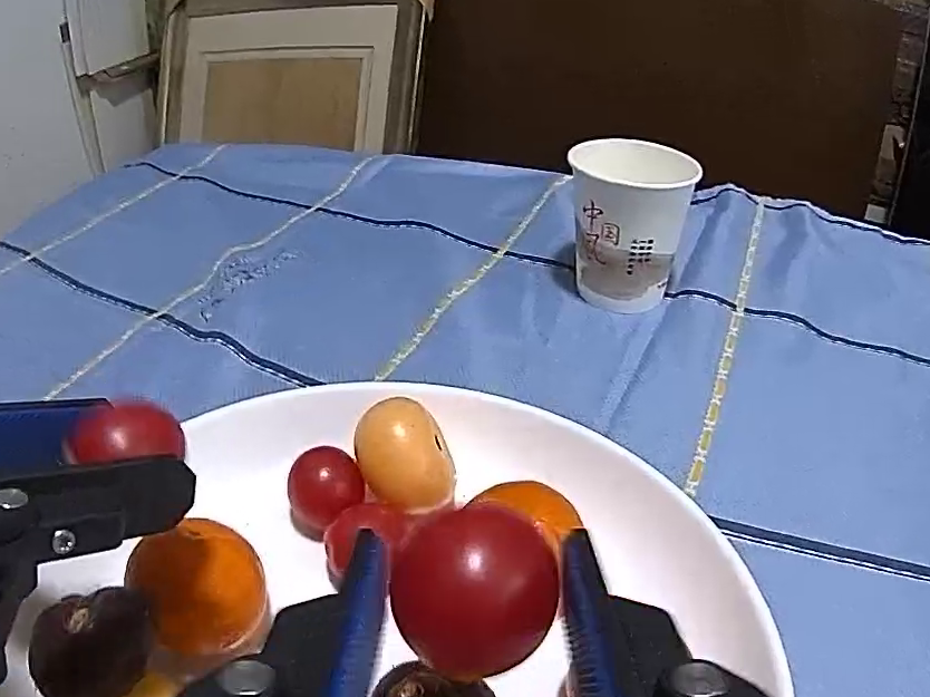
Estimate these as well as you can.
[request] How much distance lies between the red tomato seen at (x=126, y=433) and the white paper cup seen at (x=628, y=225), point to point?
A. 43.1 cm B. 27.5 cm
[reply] B.
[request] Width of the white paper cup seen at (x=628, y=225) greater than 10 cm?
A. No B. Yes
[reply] A.
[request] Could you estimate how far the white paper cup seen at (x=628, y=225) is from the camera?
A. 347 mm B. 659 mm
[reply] A.
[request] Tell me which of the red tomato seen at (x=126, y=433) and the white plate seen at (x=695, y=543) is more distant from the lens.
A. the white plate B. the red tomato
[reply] A.
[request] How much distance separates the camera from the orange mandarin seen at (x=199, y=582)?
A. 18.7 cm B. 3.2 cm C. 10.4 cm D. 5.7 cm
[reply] A.
